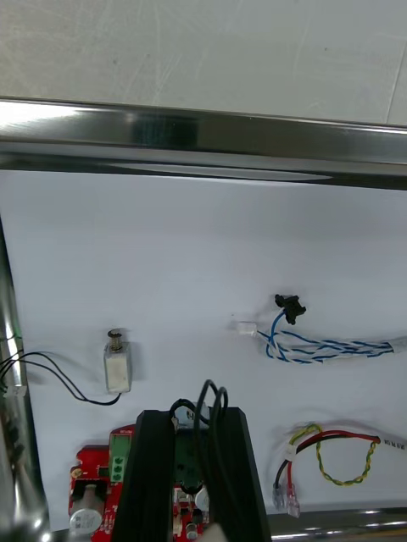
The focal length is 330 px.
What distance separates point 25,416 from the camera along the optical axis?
0.164 metres

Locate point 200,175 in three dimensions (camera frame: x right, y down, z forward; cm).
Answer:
(0.2, -3.4, 13.2)

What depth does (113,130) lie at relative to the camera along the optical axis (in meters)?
0.098

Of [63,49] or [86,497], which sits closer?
[63,49]

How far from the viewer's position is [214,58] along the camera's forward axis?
12.1 centimetres

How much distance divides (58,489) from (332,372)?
6.53 inches

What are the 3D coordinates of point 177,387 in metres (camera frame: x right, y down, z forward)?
(-0.009, 0.063, 0.168)

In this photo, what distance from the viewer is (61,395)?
0.163 meters

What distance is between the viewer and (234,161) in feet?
0.372

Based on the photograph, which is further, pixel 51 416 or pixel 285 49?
pixel 51 416

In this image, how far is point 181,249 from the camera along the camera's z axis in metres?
0.143

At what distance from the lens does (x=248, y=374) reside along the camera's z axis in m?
0.170

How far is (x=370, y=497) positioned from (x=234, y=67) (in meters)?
0.265

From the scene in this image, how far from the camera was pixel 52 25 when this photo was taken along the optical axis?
0.371ft

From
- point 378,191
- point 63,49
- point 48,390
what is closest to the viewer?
point 63,49

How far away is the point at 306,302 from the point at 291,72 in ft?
0.323

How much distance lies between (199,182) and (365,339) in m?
0.117

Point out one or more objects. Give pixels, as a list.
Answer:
- looped black cable (206, 405)
